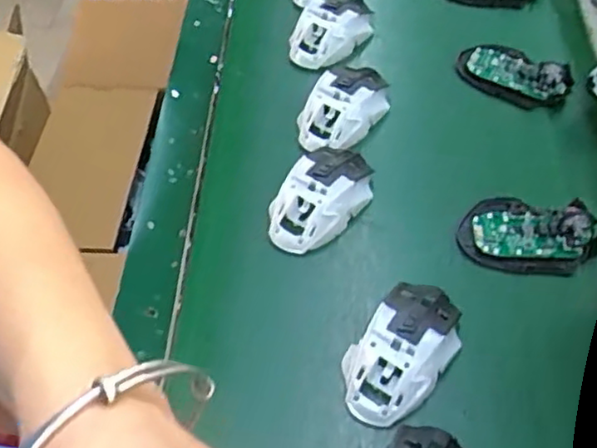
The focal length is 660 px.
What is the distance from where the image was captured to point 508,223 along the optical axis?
0.553 meters

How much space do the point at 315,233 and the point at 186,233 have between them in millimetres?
112

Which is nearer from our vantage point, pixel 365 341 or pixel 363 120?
pixel 365 341

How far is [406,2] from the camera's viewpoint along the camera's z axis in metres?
0.727

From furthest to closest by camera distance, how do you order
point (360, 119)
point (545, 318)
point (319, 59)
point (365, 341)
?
point (319, 59) → point (360, 119) → point (545, 318) → point (365, 341)

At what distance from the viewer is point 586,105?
2.061ft

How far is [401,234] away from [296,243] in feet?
0.299

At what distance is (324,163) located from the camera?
570mm

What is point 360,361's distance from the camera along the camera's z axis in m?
0.475

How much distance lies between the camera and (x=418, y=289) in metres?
0.514

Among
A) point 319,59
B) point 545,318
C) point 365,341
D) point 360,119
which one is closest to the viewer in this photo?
point 365,341

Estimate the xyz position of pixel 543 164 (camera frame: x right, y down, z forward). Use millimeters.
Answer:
(233, -56, 614)

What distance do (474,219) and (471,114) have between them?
0.475 feet

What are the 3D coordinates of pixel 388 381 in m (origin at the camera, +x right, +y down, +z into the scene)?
(0.065, 0.114, 0.471)

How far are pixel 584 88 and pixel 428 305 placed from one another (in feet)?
0.961

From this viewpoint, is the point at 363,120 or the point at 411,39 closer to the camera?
the point at 363,120

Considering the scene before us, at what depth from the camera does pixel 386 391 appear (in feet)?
1.550

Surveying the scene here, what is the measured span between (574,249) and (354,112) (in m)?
0.229

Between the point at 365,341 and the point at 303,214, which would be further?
the point at 303,214

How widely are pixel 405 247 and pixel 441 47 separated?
260mm

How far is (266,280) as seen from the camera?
0.604 metres

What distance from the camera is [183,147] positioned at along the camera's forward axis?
631 mm

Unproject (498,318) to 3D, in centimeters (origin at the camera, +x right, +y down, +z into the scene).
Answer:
(16.7, 7.9, 54.3)
